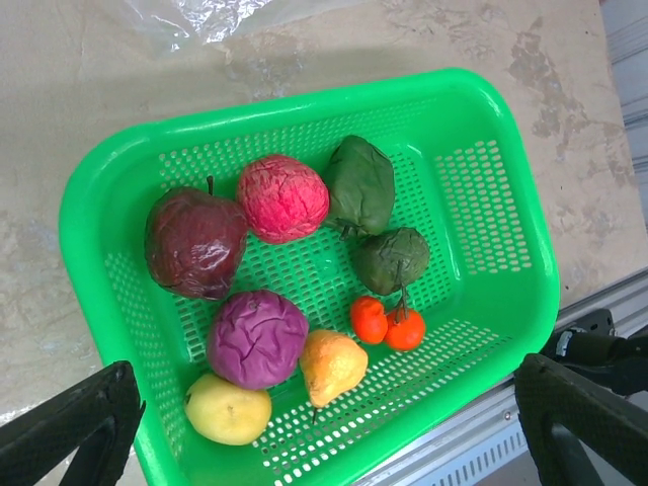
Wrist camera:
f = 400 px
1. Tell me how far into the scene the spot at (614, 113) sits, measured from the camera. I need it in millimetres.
607 mm
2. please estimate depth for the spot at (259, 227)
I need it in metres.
0.302 m
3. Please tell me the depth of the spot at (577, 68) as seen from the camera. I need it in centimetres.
57.6 cm
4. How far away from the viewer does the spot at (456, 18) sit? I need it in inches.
18.9 in
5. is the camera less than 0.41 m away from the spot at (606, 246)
no
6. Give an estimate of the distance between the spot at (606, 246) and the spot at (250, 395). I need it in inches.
22.2 in
